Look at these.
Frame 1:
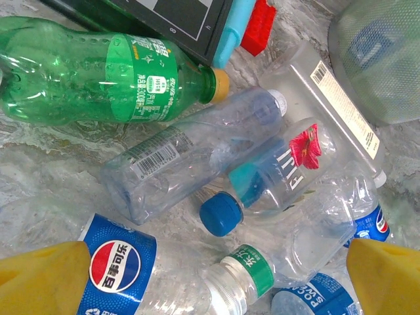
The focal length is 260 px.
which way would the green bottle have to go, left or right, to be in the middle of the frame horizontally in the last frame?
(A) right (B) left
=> A
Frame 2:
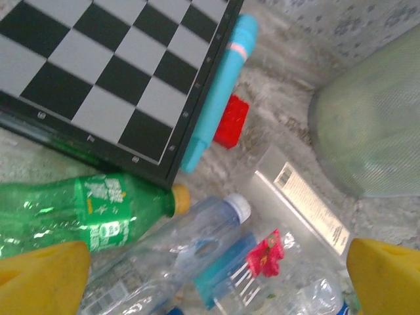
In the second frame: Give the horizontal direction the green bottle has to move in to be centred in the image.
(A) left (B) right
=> B
